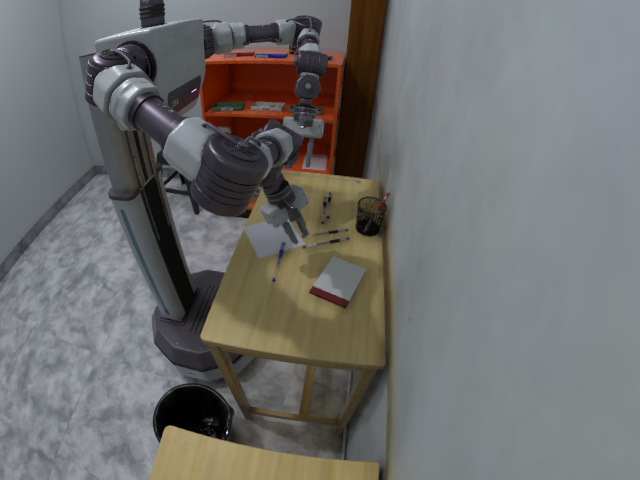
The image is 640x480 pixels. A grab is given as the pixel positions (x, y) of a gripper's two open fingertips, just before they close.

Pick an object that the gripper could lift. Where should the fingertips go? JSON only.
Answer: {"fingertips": [[270, 253], [290, 255]]}

